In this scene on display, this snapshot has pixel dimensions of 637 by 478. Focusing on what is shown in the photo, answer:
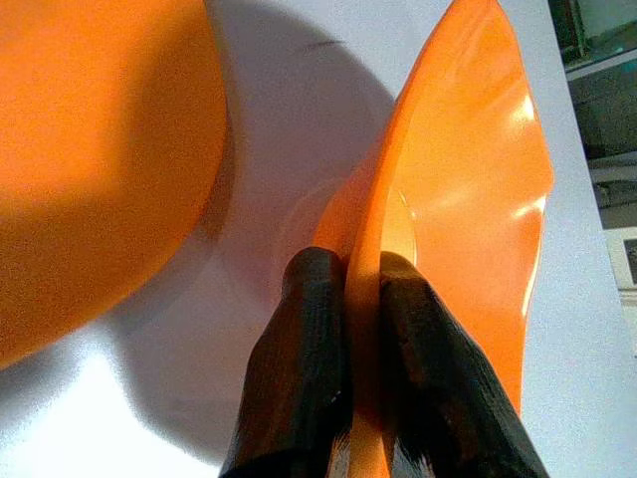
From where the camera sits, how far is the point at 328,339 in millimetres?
63

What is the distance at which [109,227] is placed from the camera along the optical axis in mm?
105

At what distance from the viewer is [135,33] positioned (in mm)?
118

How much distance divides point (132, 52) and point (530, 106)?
0.168 meters

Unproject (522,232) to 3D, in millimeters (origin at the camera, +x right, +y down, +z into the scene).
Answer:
(107, -1, 212)

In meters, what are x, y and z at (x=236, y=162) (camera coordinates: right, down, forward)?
(-0.028, -0.025, 0.138)

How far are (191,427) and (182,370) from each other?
0.055 ft

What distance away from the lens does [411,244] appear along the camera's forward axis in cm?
19.5

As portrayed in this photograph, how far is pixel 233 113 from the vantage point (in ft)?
0.457

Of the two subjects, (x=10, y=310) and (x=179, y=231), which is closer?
(x=10, y=310)

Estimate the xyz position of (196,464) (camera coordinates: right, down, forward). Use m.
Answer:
(-0.035, 0.066, 0.116)

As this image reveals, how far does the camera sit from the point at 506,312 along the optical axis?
210mm

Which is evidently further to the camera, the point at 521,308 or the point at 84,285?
the point at 521,308

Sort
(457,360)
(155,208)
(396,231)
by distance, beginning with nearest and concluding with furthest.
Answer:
(457,360), (155,208), (396,231)

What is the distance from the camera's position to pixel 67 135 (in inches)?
4.10

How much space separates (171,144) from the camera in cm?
12.1

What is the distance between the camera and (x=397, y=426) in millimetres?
66

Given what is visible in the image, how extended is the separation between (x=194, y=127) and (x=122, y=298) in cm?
5.6

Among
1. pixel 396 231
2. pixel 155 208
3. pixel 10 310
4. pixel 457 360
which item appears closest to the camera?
pixel 457 360

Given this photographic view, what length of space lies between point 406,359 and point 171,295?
77 mm

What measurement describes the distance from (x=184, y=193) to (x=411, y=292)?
3.10 inches

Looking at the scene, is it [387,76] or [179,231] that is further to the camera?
[387,76]

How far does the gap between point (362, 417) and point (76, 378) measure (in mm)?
73
